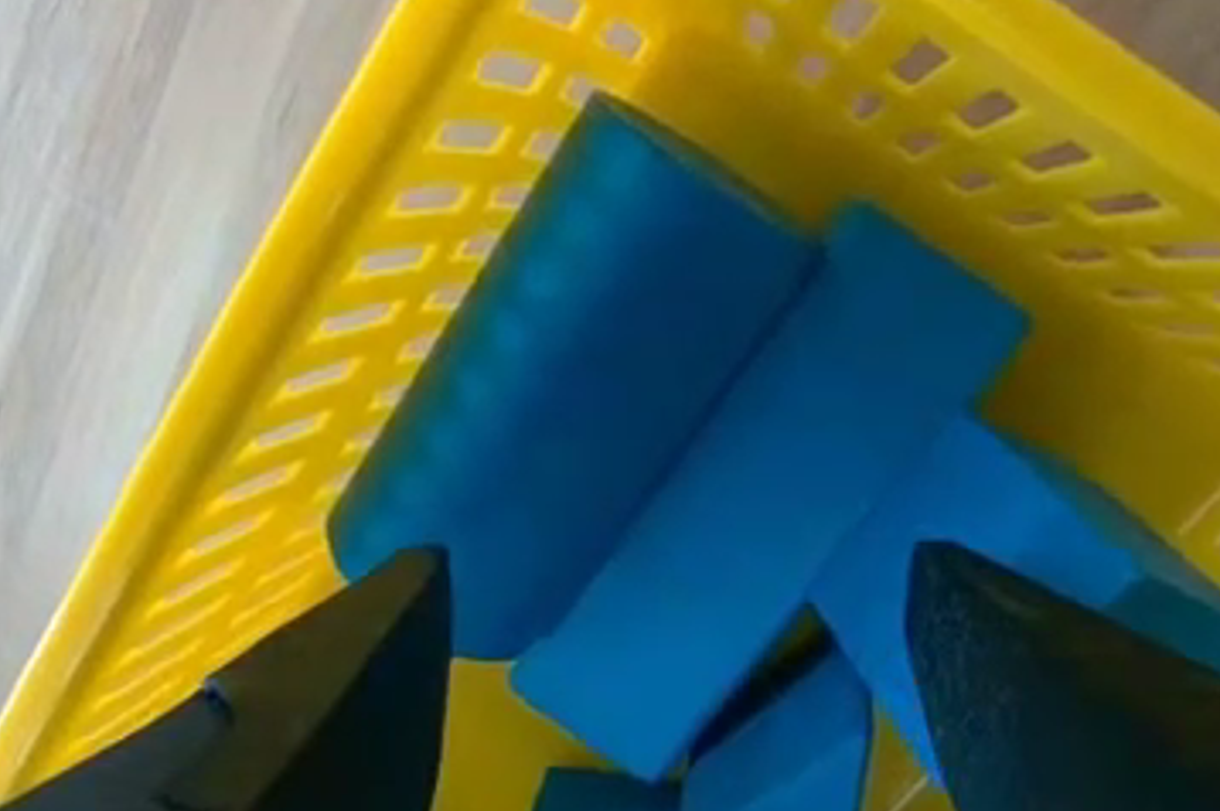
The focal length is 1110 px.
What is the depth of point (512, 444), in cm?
12.1
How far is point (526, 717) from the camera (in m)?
0.161
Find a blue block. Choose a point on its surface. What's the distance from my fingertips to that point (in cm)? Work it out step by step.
Where the fingertips would meet: pixel (697, 602), depth ≈ 11.0 cm
Blue block: pixel (877, 362), depth ≈ 12.1 cm
Forward = object depth - fingertip depth = 12.1 - 11.0 = 1.1 cm
Right of the fingertips ≈ 2.1 cm
Down from the fingertips ≈ -2.4 cm
Distance = √(forward² + right² + down²) = √(1.1² + 2.1² + (-2.4)²) = 3.4 cm
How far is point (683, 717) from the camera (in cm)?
13.9
